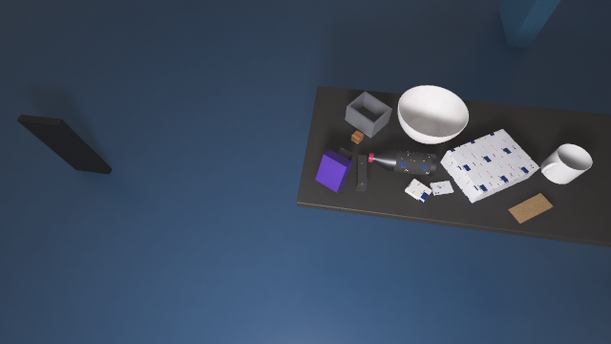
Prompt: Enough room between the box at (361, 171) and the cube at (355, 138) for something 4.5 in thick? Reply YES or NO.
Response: NO.

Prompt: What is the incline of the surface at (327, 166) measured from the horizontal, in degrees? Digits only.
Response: 65

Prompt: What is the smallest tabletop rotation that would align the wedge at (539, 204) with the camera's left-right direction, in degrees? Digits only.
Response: 24

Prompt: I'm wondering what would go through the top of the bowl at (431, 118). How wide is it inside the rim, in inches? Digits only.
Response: 8.6

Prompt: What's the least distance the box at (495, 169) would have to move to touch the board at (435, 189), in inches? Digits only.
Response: 0.8

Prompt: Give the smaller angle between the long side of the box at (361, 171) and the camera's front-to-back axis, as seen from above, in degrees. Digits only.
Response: 7

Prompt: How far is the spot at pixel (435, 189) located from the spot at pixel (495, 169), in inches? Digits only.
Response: 7.1

